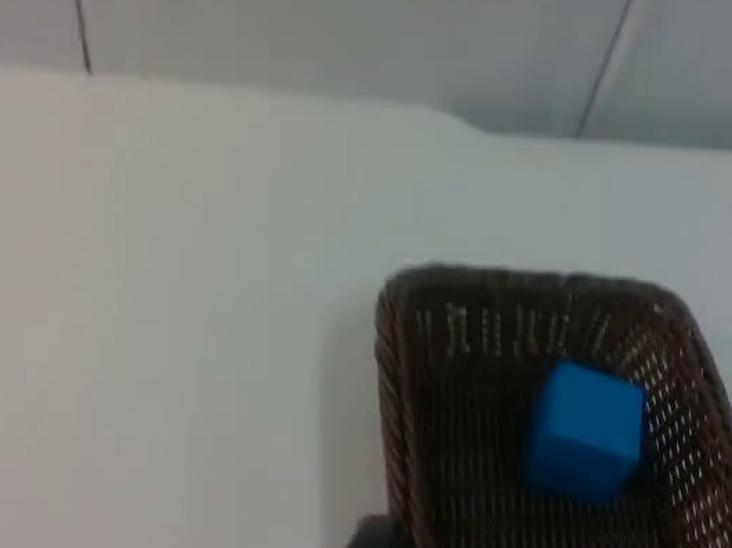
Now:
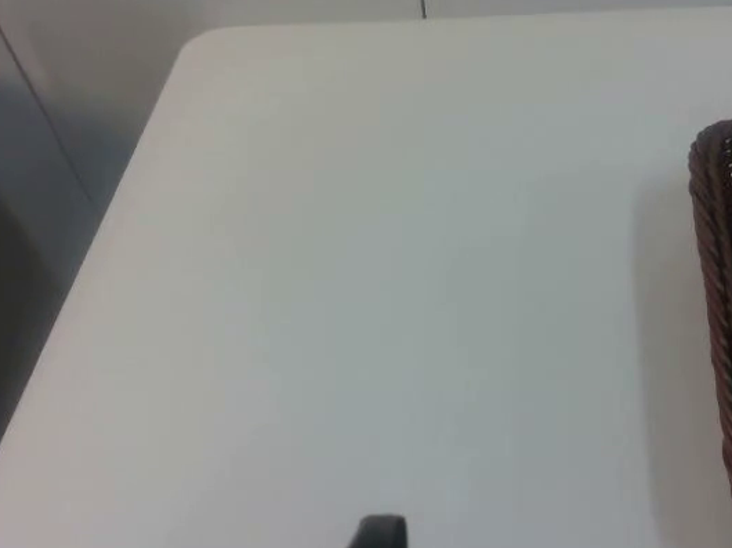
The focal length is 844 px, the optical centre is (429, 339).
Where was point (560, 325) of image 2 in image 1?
[228, 497]
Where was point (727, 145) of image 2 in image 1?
[415, 298]
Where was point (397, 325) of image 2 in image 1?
[17, 502]
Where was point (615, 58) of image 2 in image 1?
[307, 158]
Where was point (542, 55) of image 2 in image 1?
[226, 144]
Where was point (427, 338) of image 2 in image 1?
[57, 522]
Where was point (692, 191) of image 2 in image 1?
[377, 353]
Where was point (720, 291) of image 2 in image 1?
[400, 484]
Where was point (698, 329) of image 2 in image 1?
[381, 499]
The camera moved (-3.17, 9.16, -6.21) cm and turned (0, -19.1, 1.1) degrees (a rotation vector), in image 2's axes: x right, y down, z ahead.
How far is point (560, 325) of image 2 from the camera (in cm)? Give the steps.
Match in image 1: (228, 497)
Lens distortion: small
Corrected for the turn = (228, 497) rotated by (0, 19.1, -1.1) degrees = (516, 495)
Parallax in y = 495 - 325 = 170 px
Pixels from centre = 495 - 339 = 156 px
Depth = (focal length * move down - pixels from centre * move ahead) / parallax = (844 * 9.16 - 156 * (-6.21)) / 170 = (7731.04 - (-968.76)) / 170 = 8699.8 / 170 = 51.2 cm
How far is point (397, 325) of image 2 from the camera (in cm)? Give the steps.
Match in image 1: (17, 502)
Lens distortion: small
Corrected for the turn = (17, 502) rotated by (0, 19.1, -1.1) degrees = (329, 491)
Parallax in y = 491 - 325 = 166 px
Pixels from centre = 491 - 339 = 152 px
Depth = (focal length * move down - pixels from centre * move ahead) / parallax = (844 * 9.16 - 152 * (-6.21)) / 166 = (7731.04 - (-943.92)) / 166 = 8674.96 / 166 = 52.3 cm
